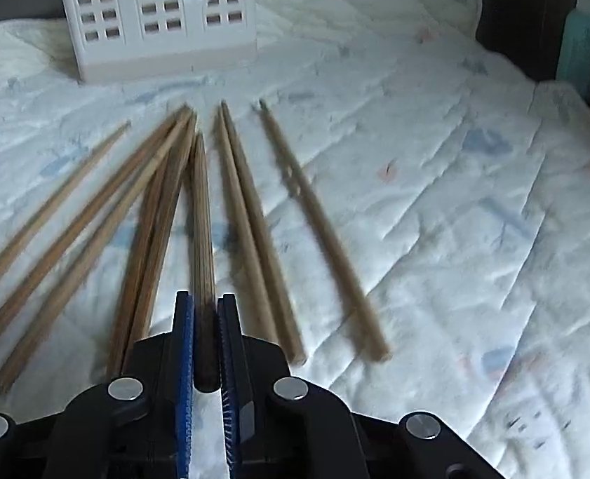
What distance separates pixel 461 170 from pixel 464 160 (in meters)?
0.01

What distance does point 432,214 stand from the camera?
242 millimetres

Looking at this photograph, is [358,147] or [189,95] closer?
[358,147]

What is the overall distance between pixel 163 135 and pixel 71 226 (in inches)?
4.24

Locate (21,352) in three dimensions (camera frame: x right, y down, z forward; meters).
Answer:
(-0.117, 0.054, 0.158)

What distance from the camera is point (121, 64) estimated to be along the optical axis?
0.38 metres

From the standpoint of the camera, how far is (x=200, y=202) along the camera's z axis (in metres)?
0.24

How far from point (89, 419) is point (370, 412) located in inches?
4.66

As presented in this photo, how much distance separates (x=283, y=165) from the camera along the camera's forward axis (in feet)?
0.91

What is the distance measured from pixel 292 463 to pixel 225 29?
1.351ft

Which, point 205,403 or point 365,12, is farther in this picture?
point 365,12

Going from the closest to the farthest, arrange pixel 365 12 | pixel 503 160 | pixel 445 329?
pixel 445 329 < pixel 503 160 < pixel 365 12

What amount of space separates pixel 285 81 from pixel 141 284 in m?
0.26

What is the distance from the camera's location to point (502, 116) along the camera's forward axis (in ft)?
1.10

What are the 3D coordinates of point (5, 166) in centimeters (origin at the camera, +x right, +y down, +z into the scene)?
(-21.5, -5.3, 26.9)

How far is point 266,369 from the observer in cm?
8.5

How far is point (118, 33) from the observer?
35.9cm

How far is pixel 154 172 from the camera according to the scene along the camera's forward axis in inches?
10.34

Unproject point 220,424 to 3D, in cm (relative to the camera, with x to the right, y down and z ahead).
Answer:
(-2.5, 6.9, 14.8)

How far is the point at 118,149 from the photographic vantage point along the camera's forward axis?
287 mm

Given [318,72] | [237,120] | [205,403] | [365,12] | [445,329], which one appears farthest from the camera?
[365,12]

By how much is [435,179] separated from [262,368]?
0.22m
